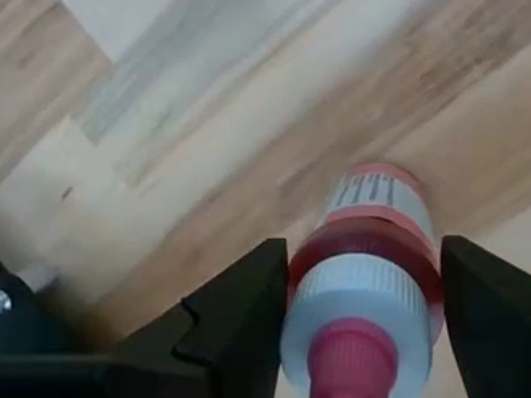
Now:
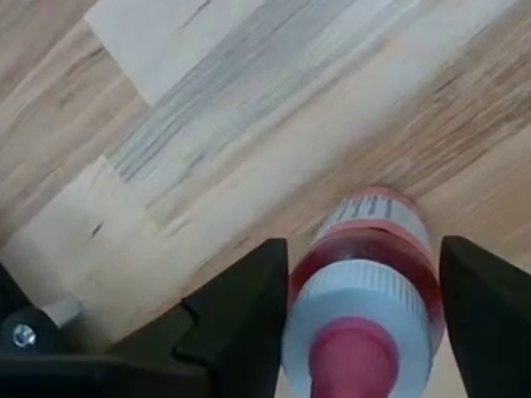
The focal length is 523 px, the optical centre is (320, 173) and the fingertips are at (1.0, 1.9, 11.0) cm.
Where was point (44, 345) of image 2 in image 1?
[20, 310]
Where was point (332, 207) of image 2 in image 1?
[304, 160]
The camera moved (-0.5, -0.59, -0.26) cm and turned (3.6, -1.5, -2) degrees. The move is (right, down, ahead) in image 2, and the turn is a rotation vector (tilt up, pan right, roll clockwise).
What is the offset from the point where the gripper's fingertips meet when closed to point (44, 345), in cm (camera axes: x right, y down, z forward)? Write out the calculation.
Match in image 1: (20, 310)
Lens distortion: small
With the camera's turn undone = (20, 310) rotated by (-3.6, 1.5, 2) degrees = (28, 333)
Shift in x = 28 - 44 = -16 px
Pixels from centre = 28 - 320 = -292 px
Depth = (focal length × move right - pixels from centre × move ahead) / shift = (523 × (-0.5) - (-292) × (-0.26)) / (-16) = (-261.5 - 75.92) / (-16) = -337.42 / (-16) = 21.1 cm
Right of the camera ≈ -11.3 cm
Down from the camera ≈ 7.0 cm
Offset = (right, down, depth) - fingertips = (-11.3, 7.0, 21.1) - (1.0, 1.9, 11.0) = (-12.3, 5.1, 10.1) cm
If I closed now, would that point be between the fingertips? no
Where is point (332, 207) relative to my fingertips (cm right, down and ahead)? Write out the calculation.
Match in image 1: (304, 160)
Lens distortion: small
With the camera's turn undone = (304, 160) rotated by (-3.6, 1.5, 2) degrees = (318, 193)
Shift in x = 318 - 332 = -14 px
Pixels from centre = 318 - 320 = -2 px
Depth = (focal length × move right - pixels from centre × move ahead) / shift = (523 × (-0.5) - (-2) × (-0.26)) / (-14) = (-261.5 - 0.52) / (-14) = -262.02 / (-14) = 18.7 cm
Right of the camera = (x - centre x) × depth / focal length = (332 - 320) × 18.7 / 523 = 0.4 cm
Down from the camera = (y - centre y) × depth / focal length = (207 - 173) × 18.7 / 523 = 1.2 cm
Offset = (right, down, depth) - fingertips = (0.4, 1.2, 18.7) - (1.0, 1.9, 11.0) = (-0.6, -0.7, 7.7) cm
If I closed now, would that point be between the fingertips? no
